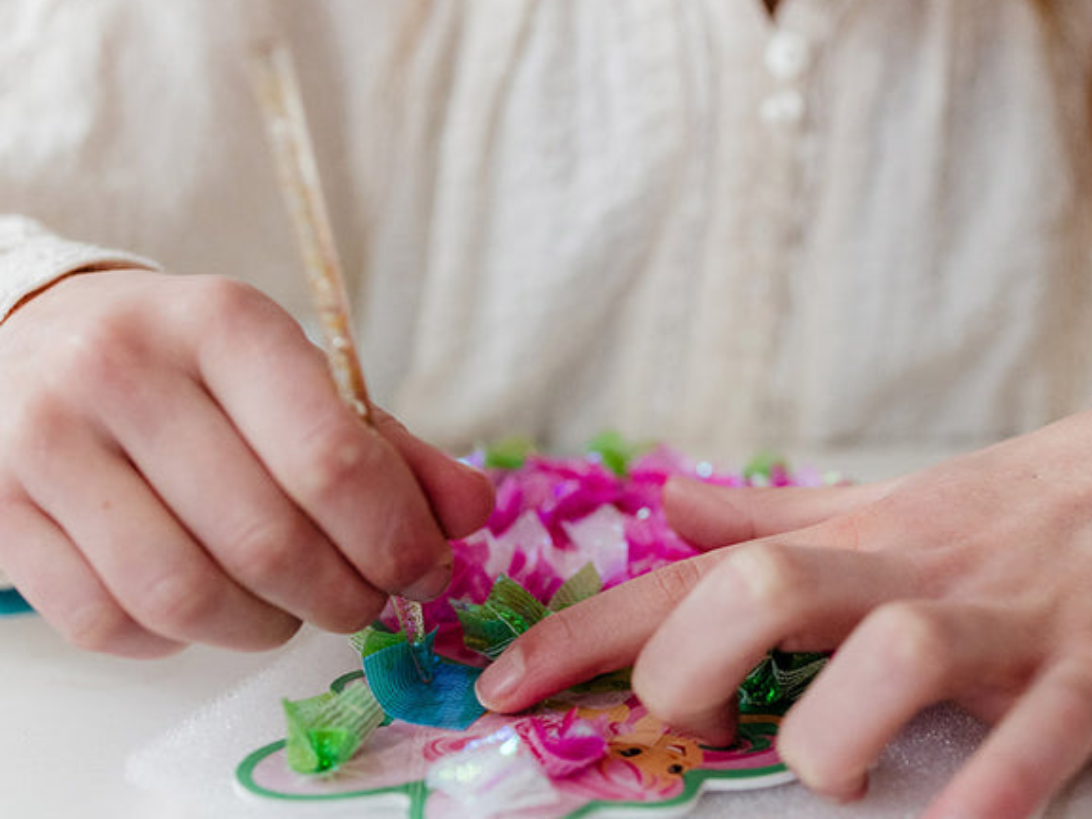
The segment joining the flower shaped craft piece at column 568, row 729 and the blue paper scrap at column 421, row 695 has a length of 4 centimetres.
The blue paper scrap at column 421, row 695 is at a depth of 38 centimetres.
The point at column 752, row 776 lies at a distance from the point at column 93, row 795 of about 13 centimetres.
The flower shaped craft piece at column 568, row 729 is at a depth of 36 centimetres.
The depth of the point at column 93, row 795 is 36 centimetres.
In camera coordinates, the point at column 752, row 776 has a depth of 34 centimetres.
